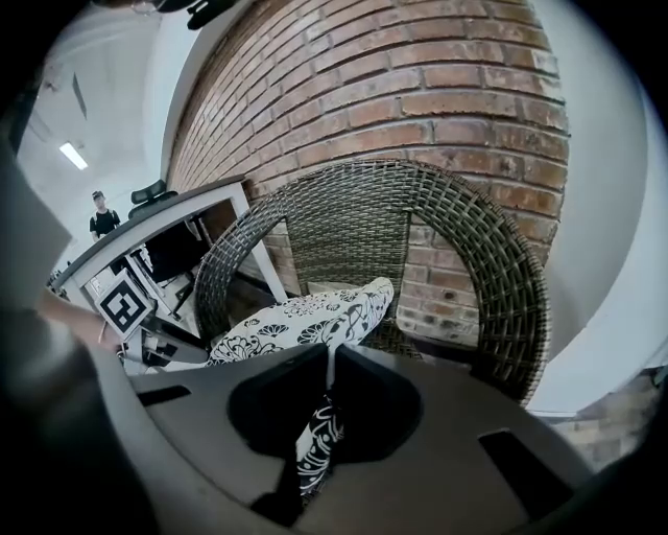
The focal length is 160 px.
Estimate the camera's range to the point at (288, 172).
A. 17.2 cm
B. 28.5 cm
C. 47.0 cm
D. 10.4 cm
C
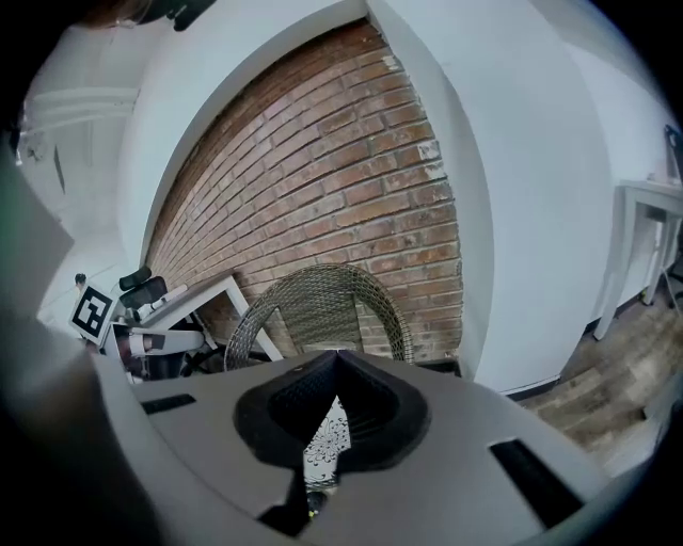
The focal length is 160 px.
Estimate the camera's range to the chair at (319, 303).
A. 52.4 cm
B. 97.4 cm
A
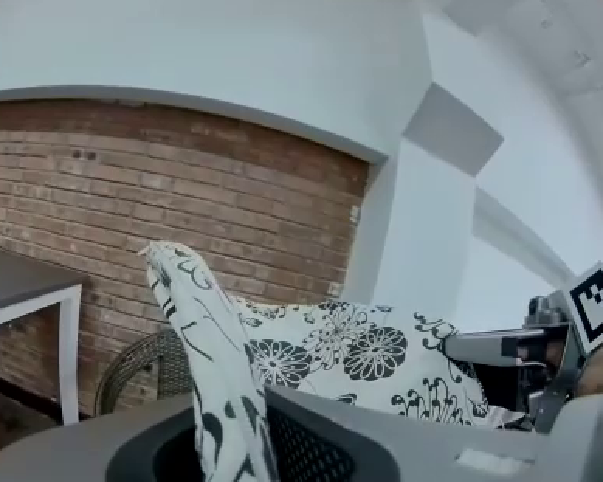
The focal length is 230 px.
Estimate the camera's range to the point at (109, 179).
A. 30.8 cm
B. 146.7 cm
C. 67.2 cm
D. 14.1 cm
C
